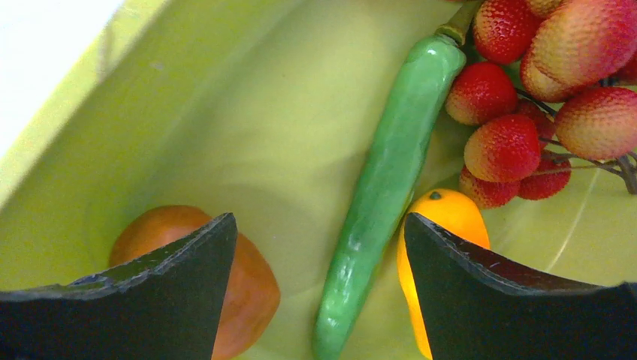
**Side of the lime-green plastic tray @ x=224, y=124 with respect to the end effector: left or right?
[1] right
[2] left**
2

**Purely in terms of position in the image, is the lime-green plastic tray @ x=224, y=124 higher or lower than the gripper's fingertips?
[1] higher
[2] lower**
1

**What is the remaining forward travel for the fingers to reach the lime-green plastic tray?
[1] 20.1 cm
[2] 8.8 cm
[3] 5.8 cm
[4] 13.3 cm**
3

